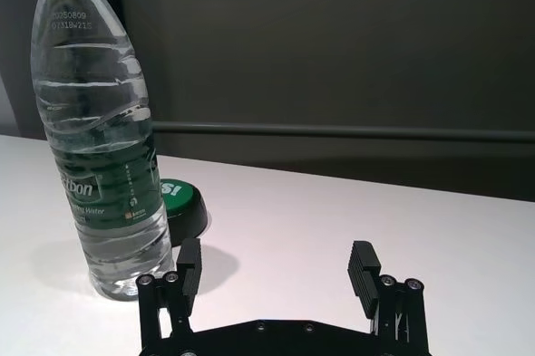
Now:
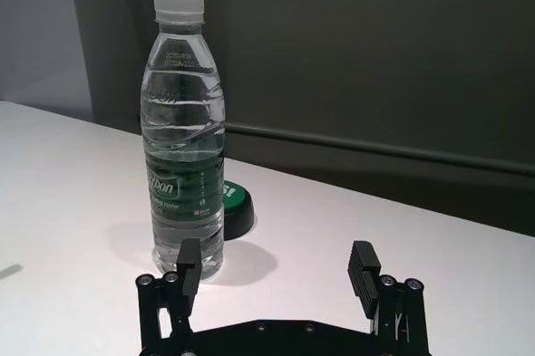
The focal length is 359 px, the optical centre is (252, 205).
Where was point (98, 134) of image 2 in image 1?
[23, 147]
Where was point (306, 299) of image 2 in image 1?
[277, 301]
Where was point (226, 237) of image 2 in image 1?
[174, 243]
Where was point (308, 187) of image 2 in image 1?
[265, 176]
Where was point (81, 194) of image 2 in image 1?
[0, 216]
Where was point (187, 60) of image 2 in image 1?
[81, 20]
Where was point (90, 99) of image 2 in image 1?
[10, 109]
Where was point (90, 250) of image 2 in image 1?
[9, 281]
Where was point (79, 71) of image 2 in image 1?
out of view
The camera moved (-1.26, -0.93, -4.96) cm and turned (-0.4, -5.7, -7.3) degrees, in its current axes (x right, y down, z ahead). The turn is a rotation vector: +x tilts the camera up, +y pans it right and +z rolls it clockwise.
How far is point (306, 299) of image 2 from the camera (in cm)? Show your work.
In image 1: (277, 301)
Lens distortion: small
With the camera's turn undone = (277, 301) rotated by (0.4, 5.7, 7.3) degrees = (301, 304)
Parallax in x = 301 − 306 = -5 px, too small to triangulate
Depth by eye ≈ 32.5 cm
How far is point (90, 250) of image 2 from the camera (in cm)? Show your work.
In image 1: (9, 281)
Lens distortion: small
With the camera's turn undone = (9, 281) rotated by (0.4, 5.7, 7.3) degrees = (51, 247)
Parallax in x = 51 − 90 = -39 px
Pixels from centre = 51 − 252 = -201 px
Depth = (focal length × move right − pixels from centre × move ahead) / parallax = (359 × (-1.26) − (-201) × (-4.96)) / (-39) = (-452.34 − 996.96) / (-39) = -1449.3 / (-39) = 37.2 cm
